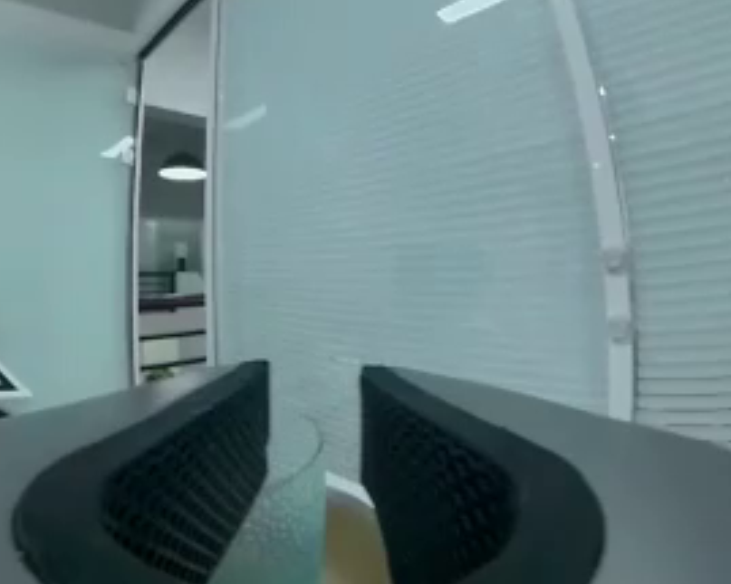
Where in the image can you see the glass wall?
(414, 145)

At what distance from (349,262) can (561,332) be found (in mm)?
436

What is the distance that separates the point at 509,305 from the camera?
67.7 centimetres

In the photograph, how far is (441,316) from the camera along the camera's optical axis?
759 millimetres

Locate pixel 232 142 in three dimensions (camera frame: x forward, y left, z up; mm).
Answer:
(1127, 402, 439)

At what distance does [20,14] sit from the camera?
122.9 centimetres

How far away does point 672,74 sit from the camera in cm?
45.8

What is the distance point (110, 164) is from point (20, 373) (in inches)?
41.81

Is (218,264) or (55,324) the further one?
(55,324)

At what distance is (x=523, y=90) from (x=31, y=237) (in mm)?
1927

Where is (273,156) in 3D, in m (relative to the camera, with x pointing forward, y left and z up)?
(1.010, 0.241, 0.350)

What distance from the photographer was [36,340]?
1504 mm

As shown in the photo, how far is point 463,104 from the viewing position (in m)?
0.672

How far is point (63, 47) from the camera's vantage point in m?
1.428

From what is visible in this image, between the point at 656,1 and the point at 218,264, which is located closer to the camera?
the point at 656,1

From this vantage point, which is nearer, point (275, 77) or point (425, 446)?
point (425, 446)

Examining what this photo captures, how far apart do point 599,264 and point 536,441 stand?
58.9 centimetres

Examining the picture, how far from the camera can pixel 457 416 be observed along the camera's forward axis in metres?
0.090
